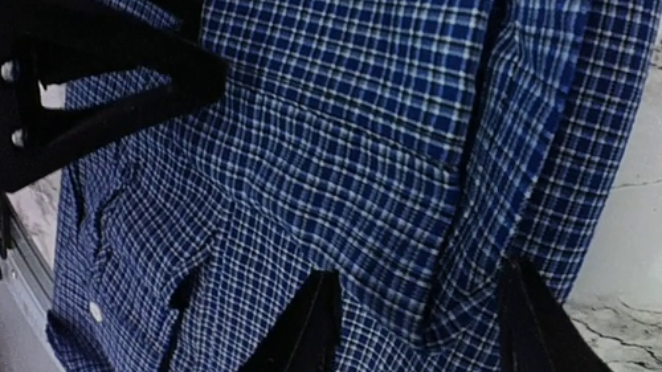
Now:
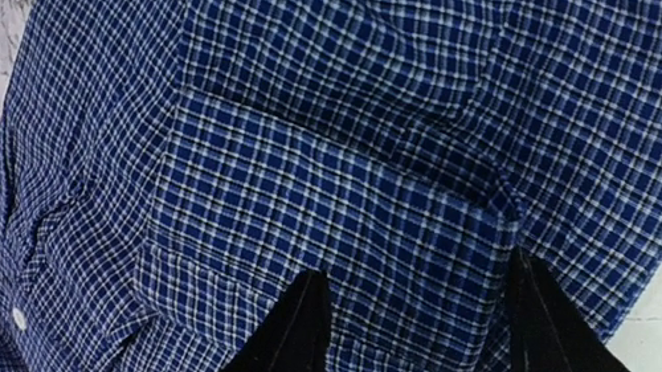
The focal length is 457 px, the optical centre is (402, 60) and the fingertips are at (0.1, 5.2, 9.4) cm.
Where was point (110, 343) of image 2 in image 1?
[167, 309]
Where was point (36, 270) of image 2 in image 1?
[103, 260]
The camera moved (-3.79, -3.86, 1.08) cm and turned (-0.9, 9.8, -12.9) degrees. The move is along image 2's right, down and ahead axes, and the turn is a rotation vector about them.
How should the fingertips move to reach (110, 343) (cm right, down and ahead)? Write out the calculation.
Match in image 1: (167, 309)
Lens distortion: too large to triangulate
Estimated depth: about 14.7 cm
Right of the camera: about -13.0 cm
Down from the camera: about 12.6 cm
From the fingertips = (right, down, depth) - fingertips = (-13.0, 12.6, 14.7) - (0.1, 5.2, 9.4) = (-13.1, 7.4, 5.3) cm
Would the fingertips close on that exact spot? no
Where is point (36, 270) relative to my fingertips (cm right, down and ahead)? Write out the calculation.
Match in image 1: (103, 260)
Lens distortion: too large to triangulate
Estimated depth: about 15.8 cm
Right of the camera: about -18.1 cm
Down from the camera: about 10.4 cm
From the fingertips = (right, down, depth) - fingertips = (-18.1, 10.4, 15.8) - (0.1, 5.2, 9.4) = (-18.2, 5.2, 6.4) cm
Would the fingertips close on that exact spot? no
